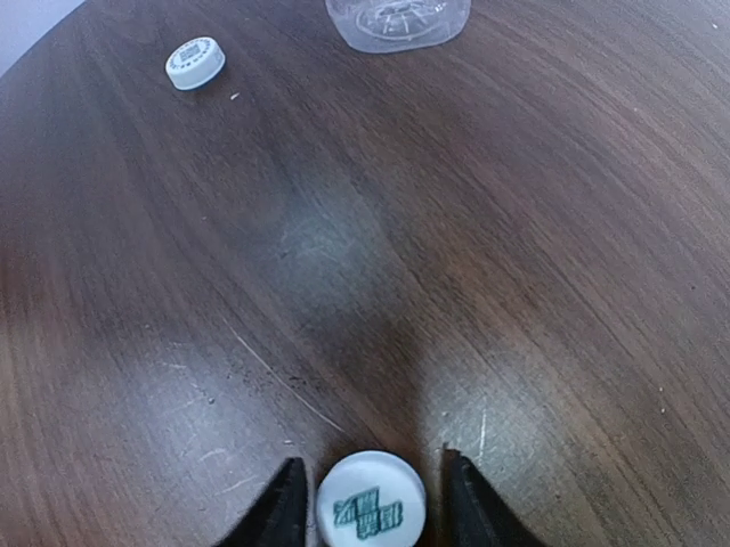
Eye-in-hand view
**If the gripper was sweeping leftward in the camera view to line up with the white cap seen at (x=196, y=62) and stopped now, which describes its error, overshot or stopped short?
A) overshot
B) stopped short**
B

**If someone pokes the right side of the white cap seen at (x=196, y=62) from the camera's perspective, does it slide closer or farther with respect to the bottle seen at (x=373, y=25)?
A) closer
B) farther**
B

